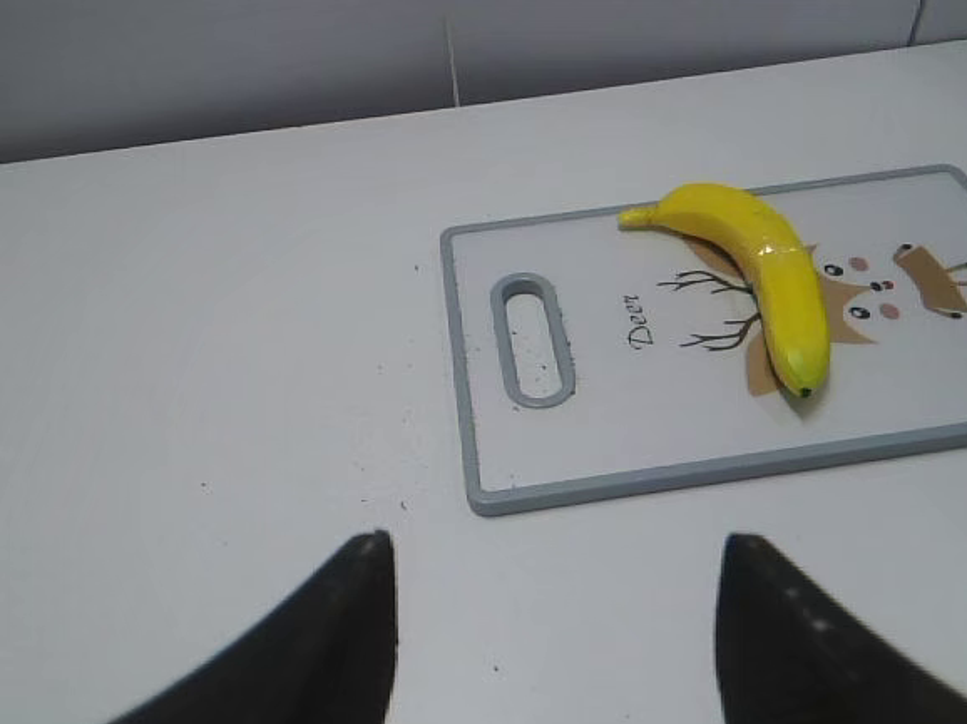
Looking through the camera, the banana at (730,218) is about 50.8 centimeters away.
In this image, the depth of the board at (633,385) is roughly 46.1 centimeters.
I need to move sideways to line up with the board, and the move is 4.7 centimeters right.
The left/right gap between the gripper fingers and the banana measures 11.2 centimeters right.
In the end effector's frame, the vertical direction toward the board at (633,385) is down.
